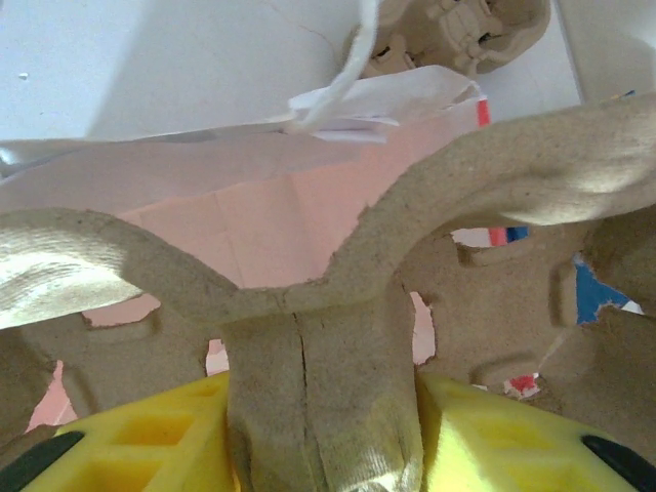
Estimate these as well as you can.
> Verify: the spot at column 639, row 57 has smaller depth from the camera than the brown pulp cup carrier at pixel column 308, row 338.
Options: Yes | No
No
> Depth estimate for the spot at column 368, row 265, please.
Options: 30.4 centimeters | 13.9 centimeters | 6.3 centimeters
6.3 centimeters
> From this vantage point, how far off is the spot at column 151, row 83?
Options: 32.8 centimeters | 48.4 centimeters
32.8 centimeters
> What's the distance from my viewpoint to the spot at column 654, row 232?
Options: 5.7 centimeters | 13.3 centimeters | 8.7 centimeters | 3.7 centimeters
8.7 centimeters
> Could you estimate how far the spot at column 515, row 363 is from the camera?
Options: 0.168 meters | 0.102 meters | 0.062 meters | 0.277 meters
0.102 meters
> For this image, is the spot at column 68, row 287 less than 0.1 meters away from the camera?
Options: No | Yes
Yes
